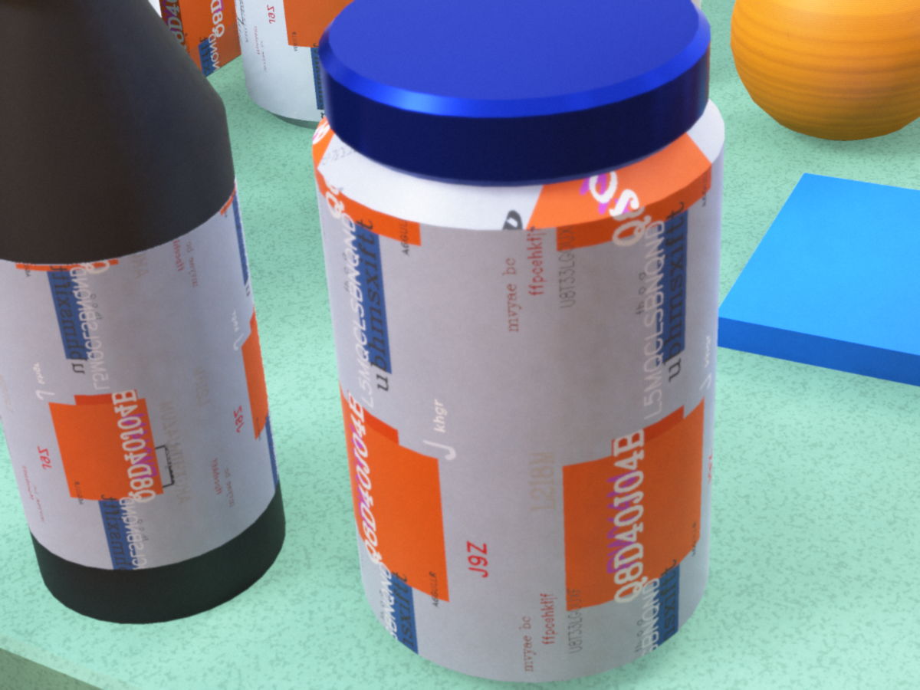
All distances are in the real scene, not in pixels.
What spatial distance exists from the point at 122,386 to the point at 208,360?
0.057 ft

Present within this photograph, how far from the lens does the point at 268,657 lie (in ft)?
1.07

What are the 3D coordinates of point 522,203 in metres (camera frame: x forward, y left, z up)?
(0.255, -0.010, 0.022)

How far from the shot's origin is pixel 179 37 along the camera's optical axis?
1.836 ft

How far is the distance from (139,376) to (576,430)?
0.09 metres

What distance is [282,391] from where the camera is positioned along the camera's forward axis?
1.331ft

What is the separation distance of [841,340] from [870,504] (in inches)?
2.10

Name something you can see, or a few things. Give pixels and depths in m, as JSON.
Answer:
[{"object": "jar", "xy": [524, 321], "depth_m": 0.264}]

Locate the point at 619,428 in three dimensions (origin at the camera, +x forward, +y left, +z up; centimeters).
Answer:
(27.9, -2.7, -1.4)

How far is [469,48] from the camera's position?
0.870ft

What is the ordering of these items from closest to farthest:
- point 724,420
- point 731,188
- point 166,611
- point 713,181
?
point 713,181 → point 166,611 → point 724,420 → point 731,188

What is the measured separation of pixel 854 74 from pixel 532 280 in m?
0.24

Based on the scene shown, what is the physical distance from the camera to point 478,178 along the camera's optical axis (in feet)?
0.83

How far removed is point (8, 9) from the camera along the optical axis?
0.28 m

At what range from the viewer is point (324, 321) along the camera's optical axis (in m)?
0.43

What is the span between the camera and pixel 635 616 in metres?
0.30

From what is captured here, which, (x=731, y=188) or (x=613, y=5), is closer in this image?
(x=613, y=5)

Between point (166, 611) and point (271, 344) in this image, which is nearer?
point (166, 611)
